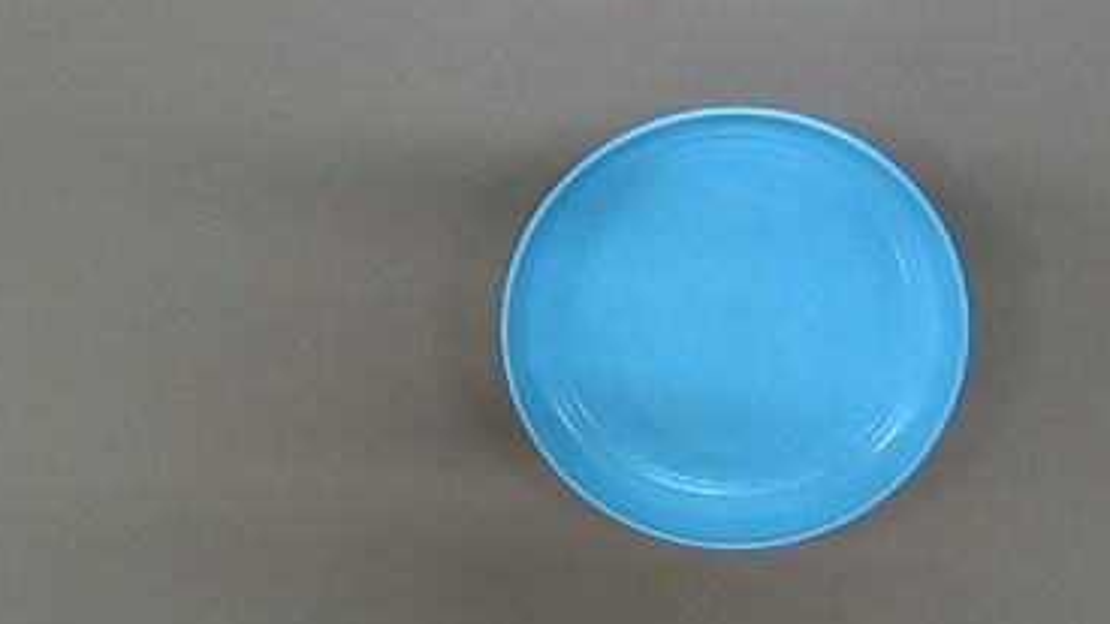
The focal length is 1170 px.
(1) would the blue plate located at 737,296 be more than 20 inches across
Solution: No
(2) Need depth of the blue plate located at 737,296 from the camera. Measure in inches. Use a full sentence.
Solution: The picture puts the blue plate located at 737,296 at a depth of 20.1 inches.
